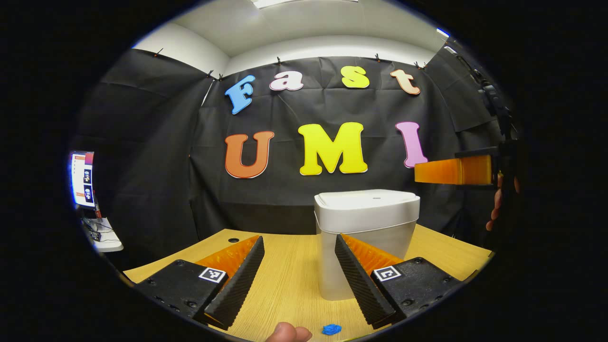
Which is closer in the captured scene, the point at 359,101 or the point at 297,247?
the point at 297,247

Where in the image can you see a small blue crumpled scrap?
[331, 328]

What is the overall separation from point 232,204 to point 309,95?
2.611 feet

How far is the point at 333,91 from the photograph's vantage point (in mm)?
745

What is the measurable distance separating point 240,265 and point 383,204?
0.195 metres

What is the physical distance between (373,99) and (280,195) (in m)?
0.783

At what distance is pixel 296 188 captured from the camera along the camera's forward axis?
2.327ft

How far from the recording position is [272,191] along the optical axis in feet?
2.356

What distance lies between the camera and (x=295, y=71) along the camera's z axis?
777 millimetres

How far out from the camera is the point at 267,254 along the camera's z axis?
0.453m

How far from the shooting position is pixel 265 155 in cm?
75.1

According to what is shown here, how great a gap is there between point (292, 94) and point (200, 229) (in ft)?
3.485

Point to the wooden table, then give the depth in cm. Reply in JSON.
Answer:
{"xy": [285, 285], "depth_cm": 28.8}

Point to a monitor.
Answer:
(83, 180)

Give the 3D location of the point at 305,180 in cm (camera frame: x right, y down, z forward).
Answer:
(1.6, 3.2, 71.1)

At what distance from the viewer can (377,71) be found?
700 mm

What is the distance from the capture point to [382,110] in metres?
0.675

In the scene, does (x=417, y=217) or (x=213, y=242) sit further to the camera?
(x=213, y=242)

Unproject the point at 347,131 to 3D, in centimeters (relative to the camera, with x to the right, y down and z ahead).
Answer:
(22.7, -23.9, 70.4)

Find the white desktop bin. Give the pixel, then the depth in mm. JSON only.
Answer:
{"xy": [365, 214], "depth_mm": 190}

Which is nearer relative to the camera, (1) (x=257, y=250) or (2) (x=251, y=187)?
(1) (x=257, y=250)
